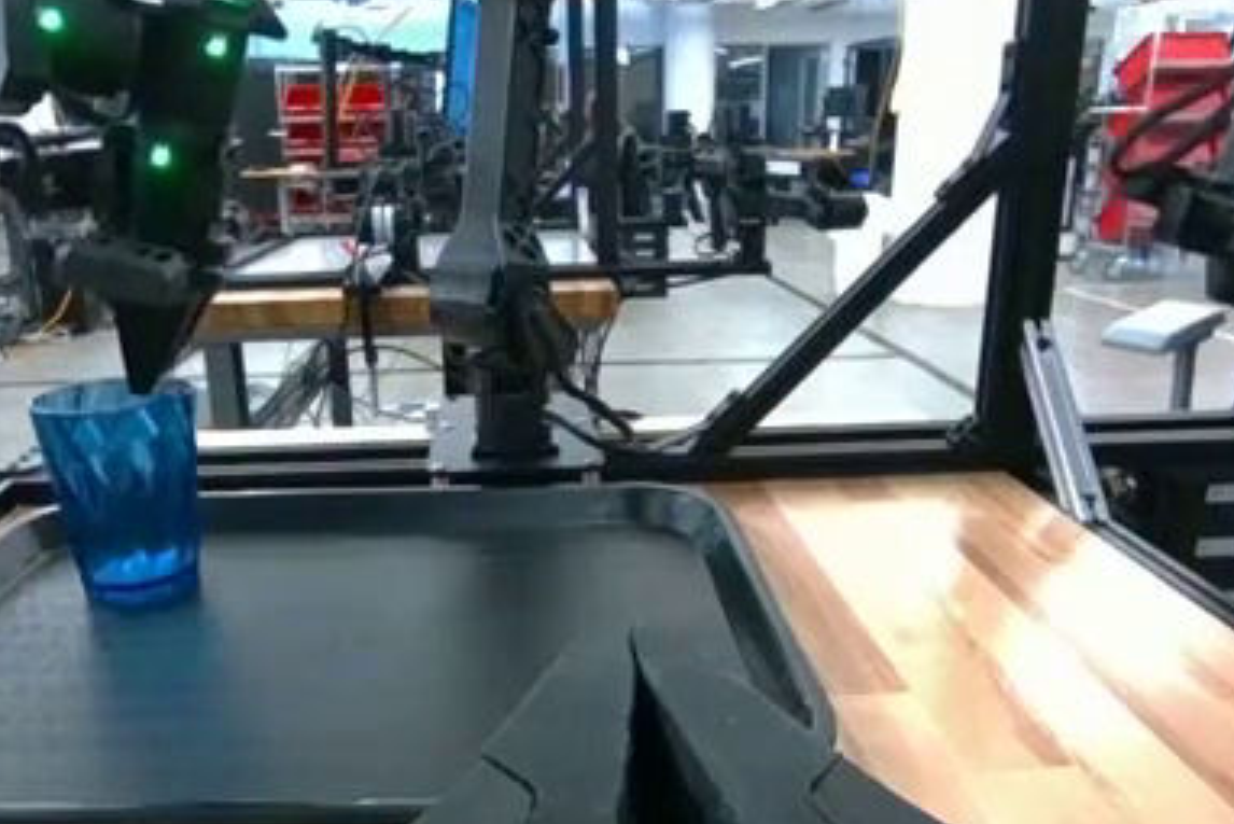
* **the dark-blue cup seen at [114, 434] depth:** 22.2 in
